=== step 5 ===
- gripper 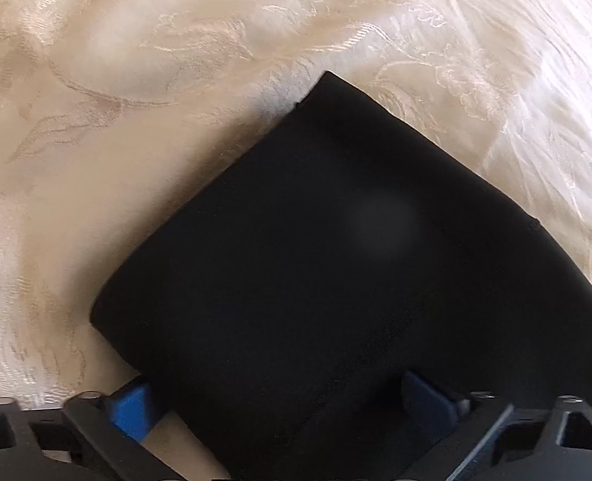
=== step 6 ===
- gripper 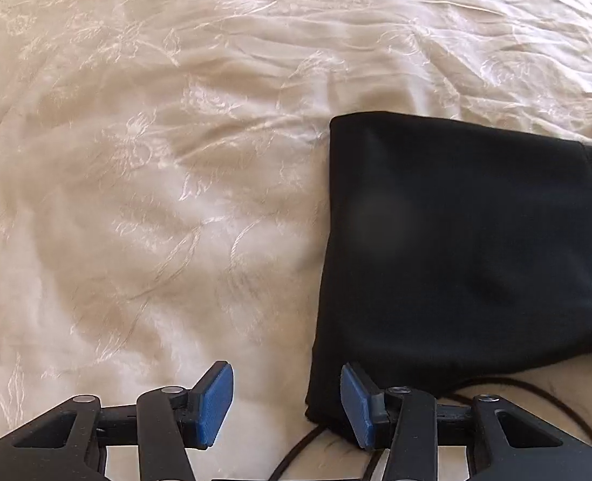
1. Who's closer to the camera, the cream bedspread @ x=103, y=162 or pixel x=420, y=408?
The nearer one is pixel x=420, y=408.
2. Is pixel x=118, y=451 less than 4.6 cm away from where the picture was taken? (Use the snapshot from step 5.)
Nope.
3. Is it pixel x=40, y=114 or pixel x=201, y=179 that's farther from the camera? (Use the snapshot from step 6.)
I'd go with pixel x=40, y=114.
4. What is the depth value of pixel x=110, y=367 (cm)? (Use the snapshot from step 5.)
That's 12.4 cm.
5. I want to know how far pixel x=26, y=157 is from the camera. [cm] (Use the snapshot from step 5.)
Maybe 13.8 cm.
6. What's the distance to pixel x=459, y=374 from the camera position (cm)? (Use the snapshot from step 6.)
It's roughly 19.8 cm from the lens.
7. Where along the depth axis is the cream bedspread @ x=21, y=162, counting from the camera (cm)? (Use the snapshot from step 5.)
Approximately 13.7 cm.
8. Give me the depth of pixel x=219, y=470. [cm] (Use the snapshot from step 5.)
Close to 12.1 cm.
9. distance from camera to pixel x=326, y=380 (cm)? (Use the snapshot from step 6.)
Estimated at 19.9 cm.
